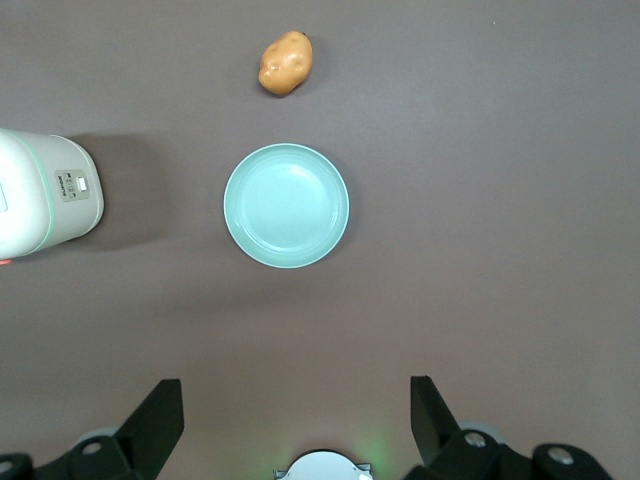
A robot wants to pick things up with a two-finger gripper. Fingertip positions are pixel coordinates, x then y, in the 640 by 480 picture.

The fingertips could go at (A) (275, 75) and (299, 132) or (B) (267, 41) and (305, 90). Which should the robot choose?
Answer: B

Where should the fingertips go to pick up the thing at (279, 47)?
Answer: [[268, 41], [304, 90]]

